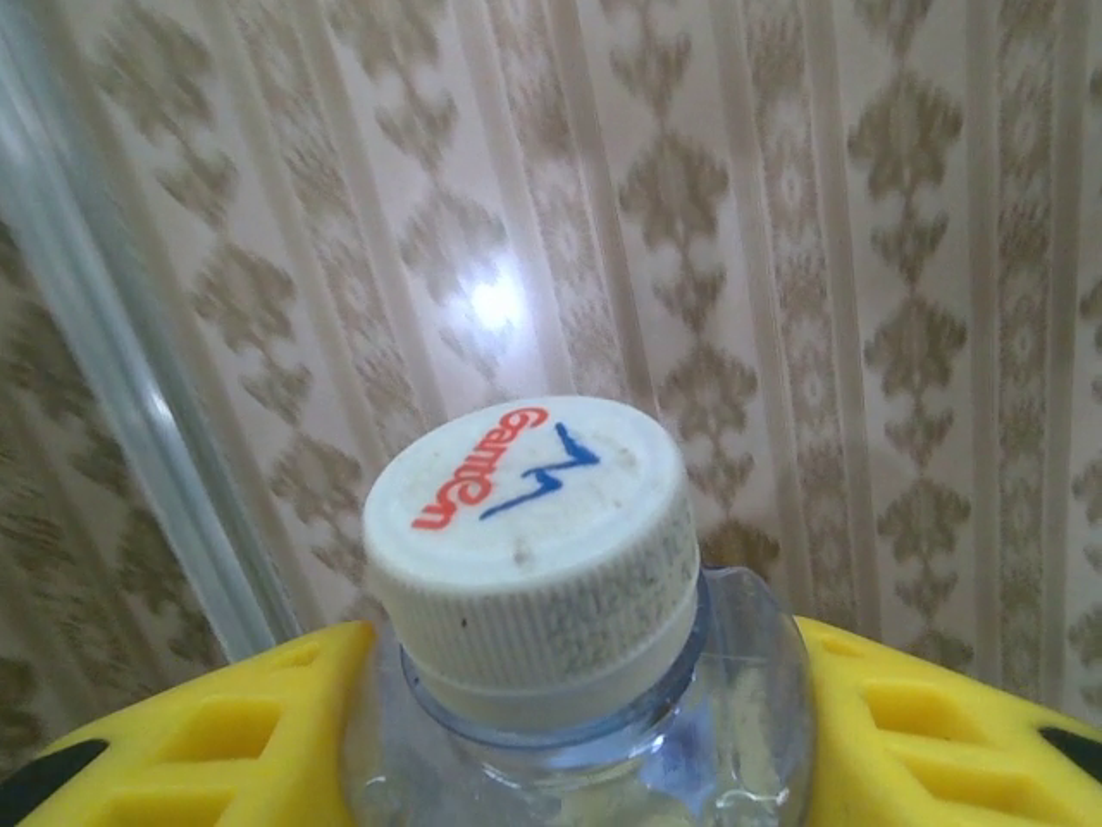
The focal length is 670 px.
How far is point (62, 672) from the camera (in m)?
0.350
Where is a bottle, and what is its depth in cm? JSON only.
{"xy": [569, 676], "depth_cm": 6.5}
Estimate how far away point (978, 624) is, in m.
0.525
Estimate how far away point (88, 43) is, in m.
0.382
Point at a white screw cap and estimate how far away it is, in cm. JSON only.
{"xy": [529, 538], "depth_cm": 6.6}
